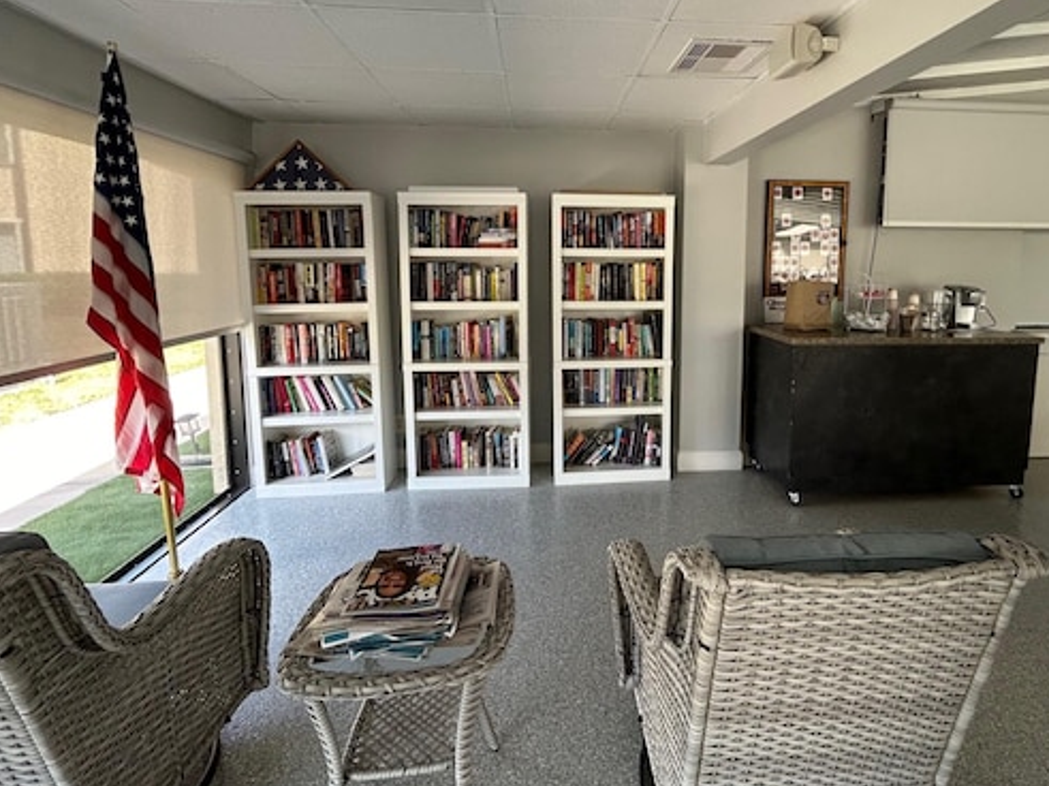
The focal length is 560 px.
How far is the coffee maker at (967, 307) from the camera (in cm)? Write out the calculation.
Opposite edges: (964, 284), (964, 329)
Real size ≈ 31.4 cm
Apparent size = 329 − 284 = 45 px
Depth = focal length × real size ÷ apparent size = 560 × 31.4 ÷ 45 = 390.8 cm
